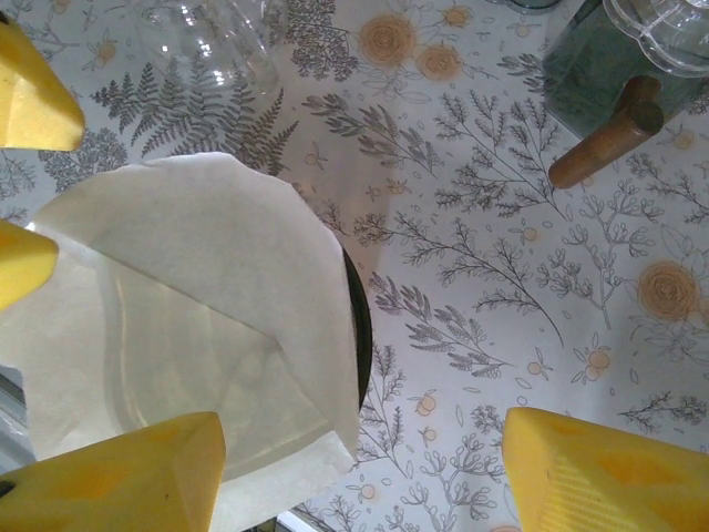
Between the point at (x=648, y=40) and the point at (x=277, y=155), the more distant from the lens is the point at (x=277, y=155).
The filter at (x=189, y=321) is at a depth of 5.5 inches.
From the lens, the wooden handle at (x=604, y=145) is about 8.9 inches away.
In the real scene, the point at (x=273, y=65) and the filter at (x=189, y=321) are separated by 9.6 inches, point to point.
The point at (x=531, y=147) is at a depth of 11.8 inches.
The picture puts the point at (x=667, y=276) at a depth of 11.3 inches.
